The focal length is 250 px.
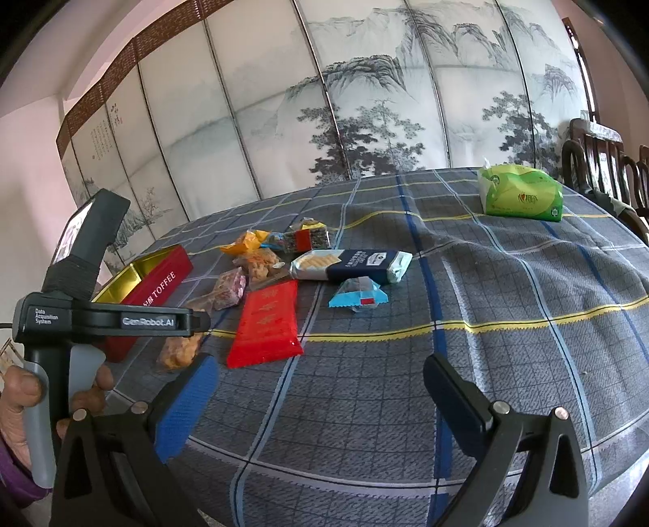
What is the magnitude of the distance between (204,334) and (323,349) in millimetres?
130

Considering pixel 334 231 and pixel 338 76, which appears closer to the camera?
pixel 334 231

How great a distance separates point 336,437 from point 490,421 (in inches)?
3.57

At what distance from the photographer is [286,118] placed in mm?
955

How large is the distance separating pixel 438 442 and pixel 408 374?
5.0cm

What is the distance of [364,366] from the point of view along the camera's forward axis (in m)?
0.158

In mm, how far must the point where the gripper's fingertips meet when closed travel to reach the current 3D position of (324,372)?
43

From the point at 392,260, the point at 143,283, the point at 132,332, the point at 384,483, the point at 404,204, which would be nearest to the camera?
the point at 384,483

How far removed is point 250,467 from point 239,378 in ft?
0.246

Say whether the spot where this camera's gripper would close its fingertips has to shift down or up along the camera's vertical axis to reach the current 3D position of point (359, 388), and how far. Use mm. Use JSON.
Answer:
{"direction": "down", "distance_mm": 31}

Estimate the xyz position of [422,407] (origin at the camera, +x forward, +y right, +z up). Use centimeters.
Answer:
(11.9, 5.8, -7.2)

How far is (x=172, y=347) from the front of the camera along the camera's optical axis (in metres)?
0.197

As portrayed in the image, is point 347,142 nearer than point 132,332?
No

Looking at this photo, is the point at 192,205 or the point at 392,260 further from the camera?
the point at 192,205

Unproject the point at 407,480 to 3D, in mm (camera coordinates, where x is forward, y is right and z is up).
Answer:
(87, 43, -98)

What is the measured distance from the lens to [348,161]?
3.345 feet

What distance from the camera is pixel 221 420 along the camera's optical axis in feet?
0.467

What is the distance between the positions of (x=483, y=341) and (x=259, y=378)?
0.531ft

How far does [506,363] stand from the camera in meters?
0.119

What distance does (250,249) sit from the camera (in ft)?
1.113

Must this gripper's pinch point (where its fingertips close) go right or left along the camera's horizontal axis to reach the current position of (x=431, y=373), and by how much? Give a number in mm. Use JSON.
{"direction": "right", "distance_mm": 45}

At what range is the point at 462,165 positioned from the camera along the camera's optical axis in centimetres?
94.3

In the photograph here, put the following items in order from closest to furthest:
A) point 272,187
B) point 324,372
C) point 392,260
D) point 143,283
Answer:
point 324,372, point 392,260, point 143,283, point 272,187

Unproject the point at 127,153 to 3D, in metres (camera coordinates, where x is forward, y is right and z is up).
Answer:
(1.141, -1.298, 0.856)

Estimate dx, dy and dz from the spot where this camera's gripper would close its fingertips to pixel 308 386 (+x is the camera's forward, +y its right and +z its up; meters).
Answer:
(0.027, -0.009, -0.035)

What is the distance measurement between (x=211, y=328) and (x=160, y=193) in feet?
4.943

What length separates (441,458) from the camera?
0.090m
